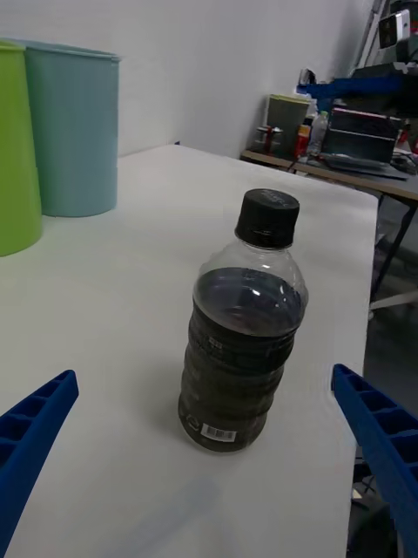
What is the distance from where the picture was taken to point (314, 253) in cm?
54.3

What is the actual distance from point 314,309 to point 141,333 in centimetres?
21.0

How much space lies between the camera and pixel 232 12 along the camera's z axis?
105.6 centimetres

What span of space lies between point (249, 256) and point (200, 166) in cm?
74.8

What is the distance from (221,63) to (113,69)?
778mm

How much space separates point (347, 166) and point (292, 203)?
1622 mm

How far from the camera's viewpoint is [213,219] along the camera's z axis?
601 millimetres

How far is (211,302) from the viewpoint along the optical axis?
0.622 feet

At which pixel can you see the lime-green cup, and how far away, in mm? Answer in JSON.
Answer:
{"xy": [16, 147], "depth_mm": 385}

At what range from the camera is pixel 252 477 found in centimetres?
23.5

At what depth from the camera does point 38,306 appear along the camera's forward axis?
358 mm

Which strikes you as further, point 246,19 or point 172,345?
point 246,19

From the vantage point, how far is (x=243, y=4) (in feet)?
3.609

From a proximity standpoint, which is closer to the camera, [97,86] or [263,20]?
[97,86]

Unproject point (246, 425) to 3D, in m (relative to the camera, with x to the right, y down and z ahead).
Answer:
(0.027, 0.099, 0.232)

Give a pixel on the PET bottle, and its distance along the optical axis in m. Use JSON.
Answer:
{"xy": [244, 336], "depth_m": 0.186}

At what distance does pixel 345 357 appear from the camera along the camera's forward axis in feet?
1.156

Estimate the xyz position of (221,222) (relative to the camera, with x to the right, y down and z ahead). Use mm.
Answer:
(24, -100, 593)
